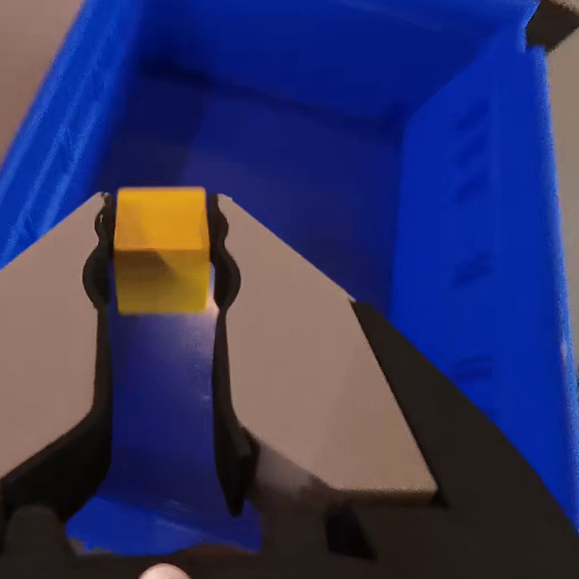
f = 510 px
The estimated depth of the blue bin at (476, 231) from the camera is 26.9 cm.
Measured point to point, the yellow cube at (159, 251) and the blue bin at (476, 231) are 19.0 cm apart.
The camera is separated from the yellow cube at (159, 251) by 11.9 cm.
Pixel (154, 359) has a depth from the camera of 25.8 cm.
